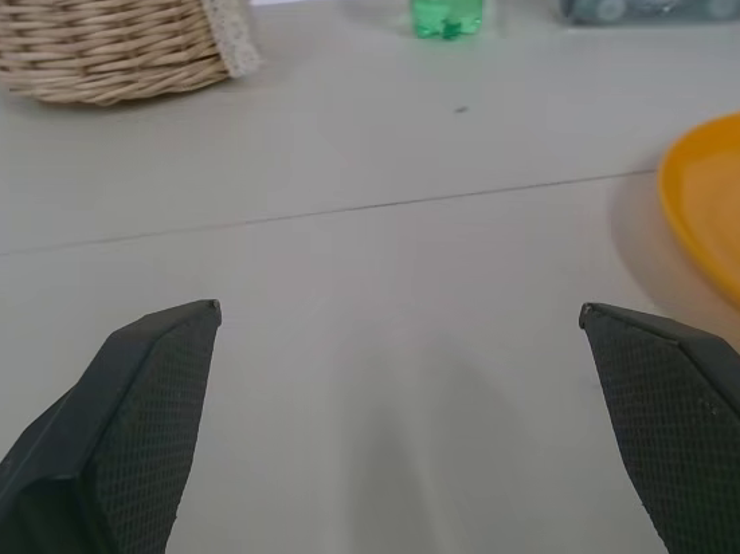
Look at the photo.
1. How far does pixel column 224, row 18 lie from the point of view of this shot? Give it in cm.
35.3 cm
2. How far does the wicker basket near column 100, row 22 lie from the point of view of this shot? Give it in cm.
32.8 cm
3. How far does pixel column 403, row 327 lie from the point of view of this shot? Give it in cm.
20.1 cm
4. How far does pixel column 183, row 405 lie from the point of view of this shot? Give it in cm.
8.0 cm
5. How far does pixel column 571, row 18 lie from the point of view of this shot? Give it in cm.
44.2 cm
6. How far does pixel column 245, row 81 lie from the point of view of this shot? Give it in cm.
39.9 cm
